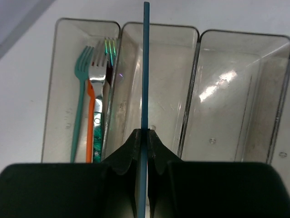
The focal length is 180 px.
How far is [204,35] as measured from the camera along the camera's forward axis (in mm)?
169

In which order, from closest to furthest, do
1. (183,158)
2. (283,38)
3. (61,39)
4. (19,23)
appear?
(283,38) < (61,39) < (183,158) < (19,23)

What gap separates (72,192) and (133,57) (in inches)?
8.85

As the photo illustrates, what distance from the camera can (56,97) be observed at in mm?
222

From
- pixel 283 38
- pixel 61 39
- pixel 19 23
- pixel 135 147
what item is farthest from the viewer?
pixel 19 23

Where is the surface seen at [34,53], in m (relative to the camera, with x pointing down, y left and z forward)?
(-0.087, 0.174, 0.278)

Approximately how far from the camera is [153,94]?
0.238 meters

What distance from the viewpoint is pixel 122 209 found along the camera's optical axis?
0.209ft

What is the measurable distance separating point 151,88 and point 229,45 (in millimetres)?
104

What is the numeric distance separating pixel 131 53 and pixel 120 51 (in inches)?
1.90

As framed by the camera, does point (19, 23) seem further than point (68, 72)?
Yes

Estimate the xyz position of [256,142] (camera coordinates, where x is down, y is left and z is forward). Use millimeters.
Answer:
(37, -126, 202)

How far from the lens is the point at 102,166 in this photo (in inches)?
1.61

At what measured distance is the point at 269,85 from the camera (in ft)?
0.621

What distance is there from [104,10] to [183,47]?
0.125 m

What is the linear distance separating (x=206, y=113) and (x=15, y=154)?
1.013ft

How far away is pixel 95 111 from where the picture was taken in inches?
9.65

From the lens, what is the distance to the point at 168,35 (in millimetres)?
199

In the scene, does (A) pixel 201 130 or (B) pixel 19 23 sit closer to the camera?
(A) pixel 201 130

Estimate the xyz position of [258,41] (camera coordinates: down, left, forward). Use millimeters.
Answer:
(-64, -107, 169)

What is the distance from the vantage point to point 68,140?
0.871ft

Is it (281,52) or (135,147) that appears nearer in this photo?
(135,147)

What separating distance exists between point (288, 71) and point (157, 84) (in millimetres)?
135
